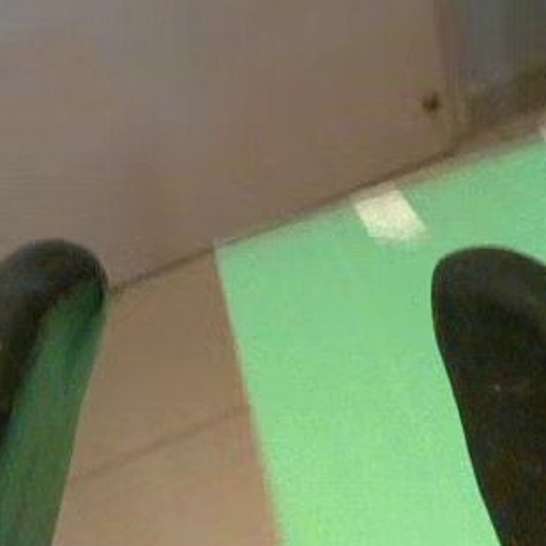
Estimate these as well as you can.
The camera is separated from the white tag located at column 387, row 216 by 49 cm.
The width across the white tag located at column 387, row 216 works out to 3 cm.
